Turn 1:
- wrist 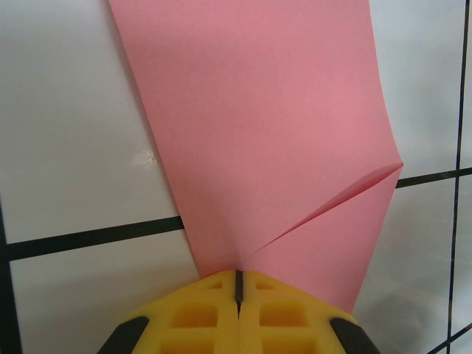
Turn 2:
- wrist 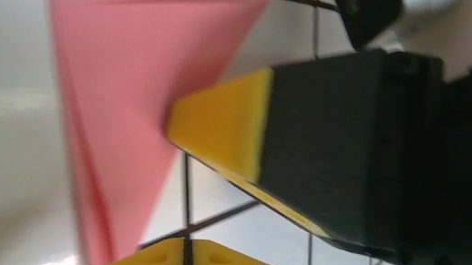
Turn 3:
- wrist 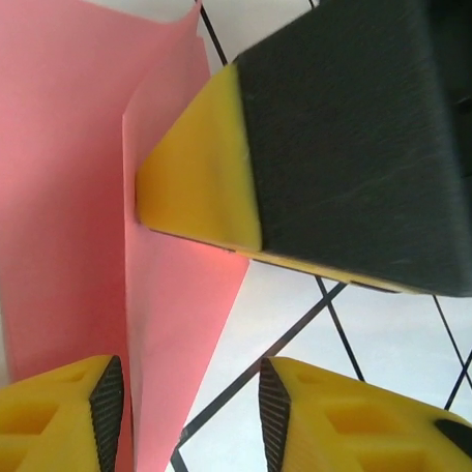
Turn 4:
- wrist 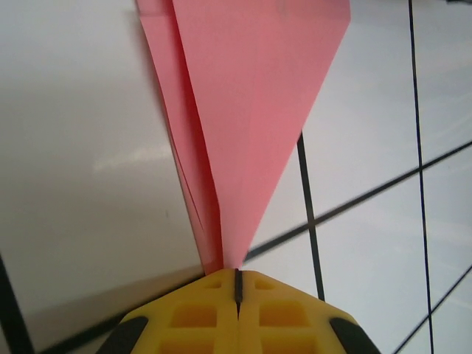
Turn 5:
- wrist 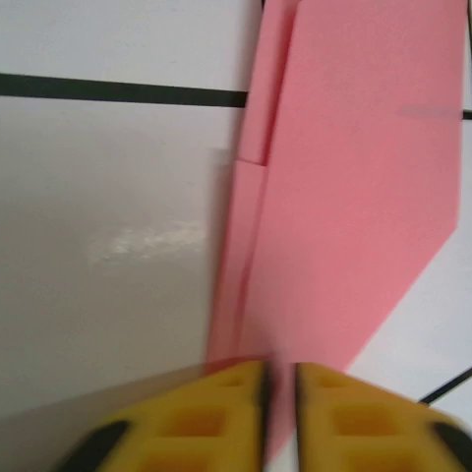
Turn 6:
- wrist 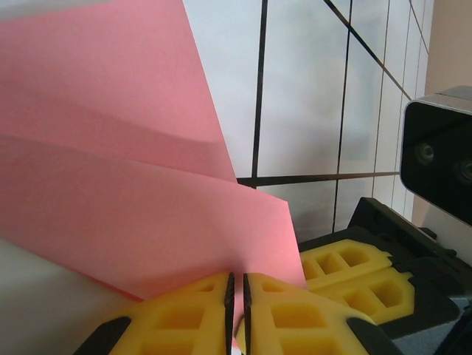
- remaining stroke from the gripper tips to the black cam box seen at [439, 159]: 0.03 meters
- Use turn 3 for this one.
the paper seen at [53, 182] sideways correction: 0.04 meters left
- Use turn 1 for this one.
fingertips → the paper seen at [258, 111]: 0.06 meters
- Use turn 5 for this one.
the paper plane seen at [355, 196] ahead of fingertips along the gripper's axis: 0.04 meters
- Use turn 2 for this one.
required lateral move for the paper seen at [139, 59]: left
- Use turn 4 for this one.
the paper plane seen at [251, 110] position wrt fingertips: 0.00 meters right, 0.05 meters up and 0.03 meters forward
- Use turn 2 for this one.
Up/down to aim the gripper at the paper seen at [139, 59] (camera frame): up
